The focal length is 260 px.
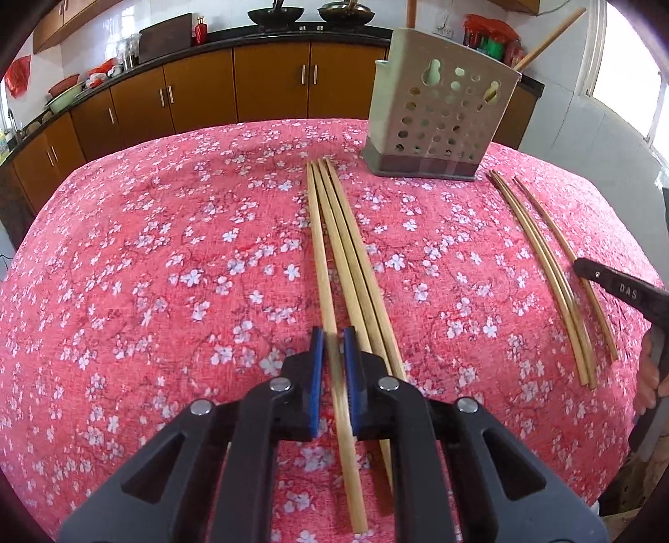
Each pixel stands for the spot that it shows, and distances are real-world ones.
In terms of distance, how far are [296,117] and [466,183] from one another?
120.2cm

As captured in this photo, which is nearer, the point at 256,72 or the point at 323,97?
the point at 256,72

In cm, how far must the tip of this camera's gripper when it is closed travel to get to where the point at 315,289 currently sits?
3.0

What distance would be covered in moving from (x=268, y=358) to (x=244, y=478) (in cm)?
7.6

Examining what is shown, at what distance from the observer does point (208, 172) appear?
8.18 inches

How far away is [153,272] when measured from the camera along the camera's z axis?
13.8 centimetres

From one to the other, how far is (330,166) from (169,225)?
0.145m

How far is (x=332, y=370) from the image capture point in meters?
0.112

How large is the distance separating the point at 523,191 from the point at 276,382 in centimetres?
34.4

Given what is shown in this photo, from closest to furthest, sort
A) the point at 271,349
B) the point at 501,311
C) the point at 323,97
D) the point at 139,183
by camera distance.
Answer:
1. the point at 271,349
2. the point at 501,311
3. the point at 139,183
4. the point at 323,97

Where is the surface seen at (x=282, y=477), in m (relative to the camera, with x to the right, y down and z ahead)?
(-0.022, 0.087, 0.082)

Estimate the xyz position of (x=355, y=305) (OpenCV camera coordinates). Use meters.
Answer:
(0.012, 0.017, 0.133)

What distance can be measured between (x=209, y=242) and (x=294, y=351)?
0.093 m

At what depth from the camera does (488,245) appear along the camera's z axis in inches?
6.89

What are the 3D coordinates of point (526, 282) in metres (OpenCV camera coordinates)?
(0.149, 0.007, 0.157)

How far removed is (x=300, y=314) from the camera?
13.2cm

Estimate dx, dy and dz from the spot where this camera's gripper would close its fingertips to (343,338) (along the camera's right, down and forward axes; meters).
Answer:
(0.006, -0.002, -0.006)

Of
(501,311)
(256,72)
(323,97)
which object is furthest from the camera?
(323,97)

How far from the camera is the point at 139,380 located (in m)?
0.097

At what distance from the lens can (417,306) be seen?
139mm

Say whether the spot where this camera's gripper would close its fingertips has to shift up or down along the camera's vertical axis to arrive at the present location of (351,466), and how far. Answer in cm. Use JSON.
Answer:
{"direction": "down", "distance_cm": 4.7}

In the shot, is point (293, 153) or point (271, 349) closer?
point (271, 349)

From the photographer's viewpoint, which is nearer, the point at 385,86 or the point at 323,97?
the point at 385,86

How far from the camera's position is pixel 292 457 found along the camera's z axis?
0.089 meters

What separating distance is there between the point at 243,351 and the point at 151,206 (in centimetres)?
16.1

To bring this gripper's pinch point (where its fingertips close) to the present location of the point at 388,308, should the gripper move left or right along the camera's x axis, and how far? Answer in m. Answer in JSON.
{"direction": "right", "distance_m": 0.031}

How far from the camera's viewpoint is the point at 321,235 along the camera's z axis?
0.164 meters
